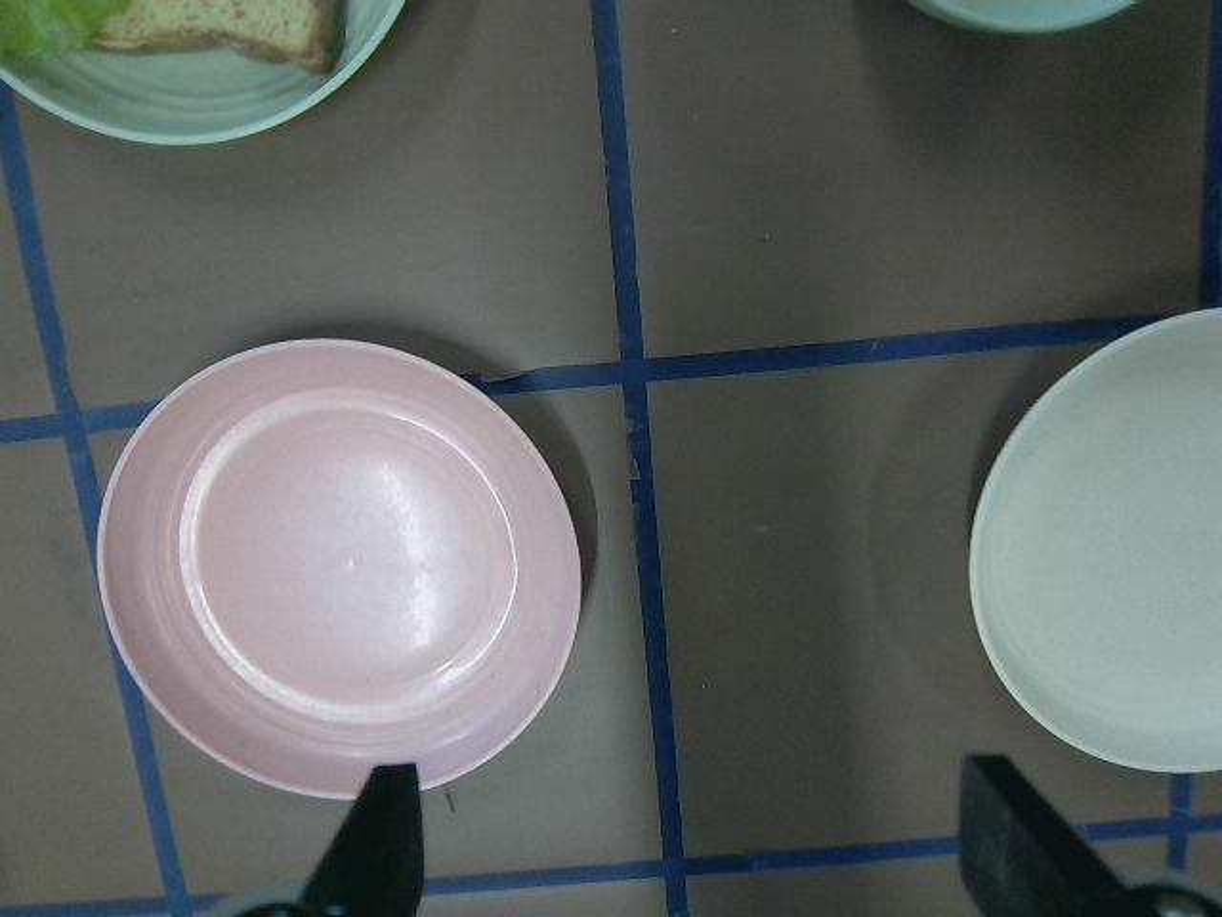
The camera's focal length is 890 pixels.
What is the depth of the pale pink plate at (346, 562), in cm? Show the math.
True size ≈ 20.1 cm
Opposite edges: (102, 596), (575, 540)
Apparent size = √((575 - 102)² + (596 - 540)²) = 476 px
Distance = focal length · true size / apparent size = 890 · 20.1 / 476 = 37.6 cm
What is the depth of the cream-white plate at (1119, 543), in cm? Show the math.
True size ≈ 17.5 cm
Opposite edges: (1095, 354), (1095, 755)
Apparent size = 755 - 354 = 401 px
Distance = focal length · true size / apparent size = 890 · 17.5 / 401 = 38.8 cm
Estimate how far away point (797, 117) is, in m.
0.353
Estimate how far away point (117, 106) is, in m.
0.337
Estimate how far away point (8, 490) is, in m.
0.389
